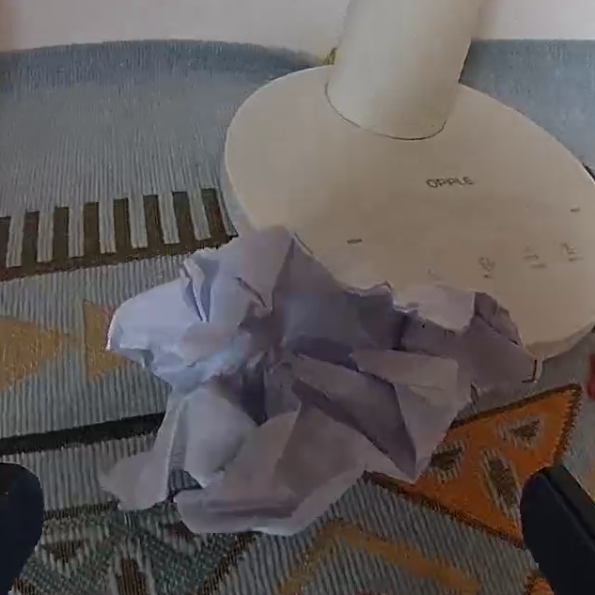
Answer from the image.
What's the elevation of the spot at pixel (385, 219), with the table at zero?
Approx. 1.5 centimeters
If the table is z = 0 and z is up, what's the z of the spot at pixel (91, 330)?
Approx. 0.0 centimeters
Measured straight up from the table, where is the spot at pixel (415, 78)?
Approx. 4.1 centimeters
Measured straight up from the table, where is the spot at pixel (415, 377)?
Approx. 3.5 centimeters
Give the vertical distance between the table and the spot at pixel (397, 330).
Approx. 3.9 centimeters
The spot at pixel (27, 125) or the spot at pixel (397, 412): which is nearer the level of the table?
The spot at pixel (27, 125)
